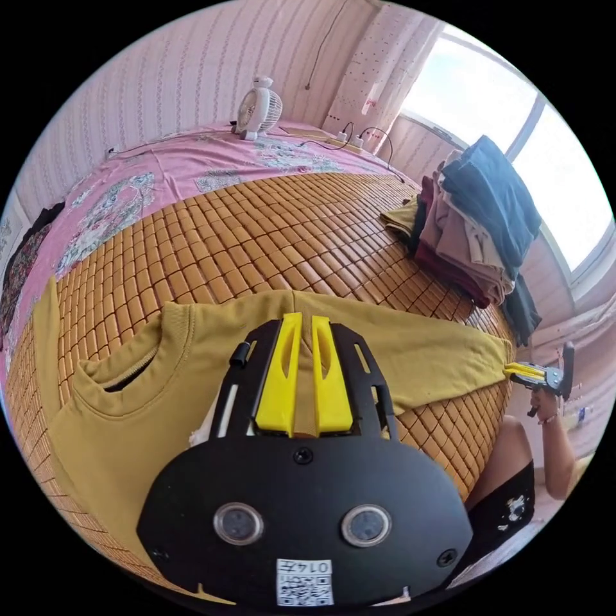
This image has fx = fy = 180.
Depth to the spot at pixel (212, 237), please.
It's 9.5in away.

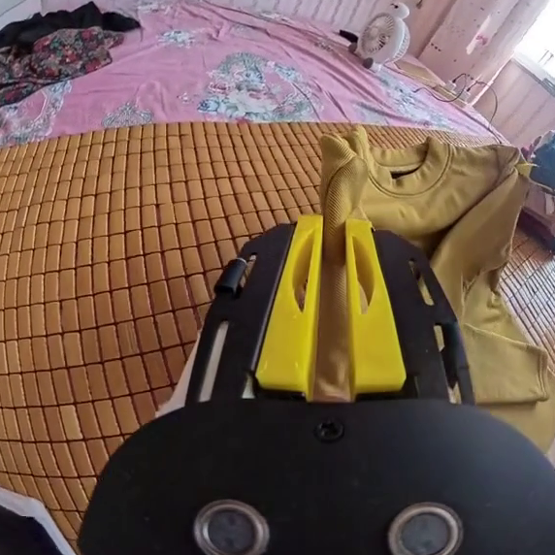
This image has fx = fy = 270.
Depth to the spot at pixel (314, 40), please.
It's 33.2in away.

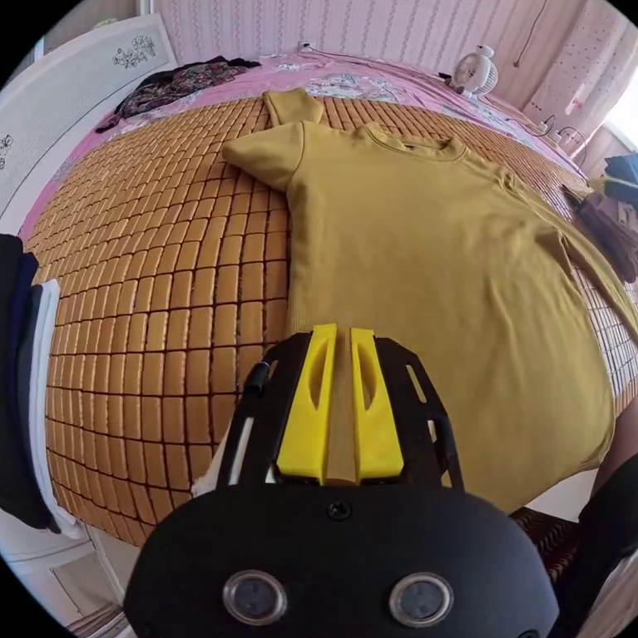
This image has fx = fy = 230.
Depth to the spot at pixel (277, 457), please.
It's 2.5in away.

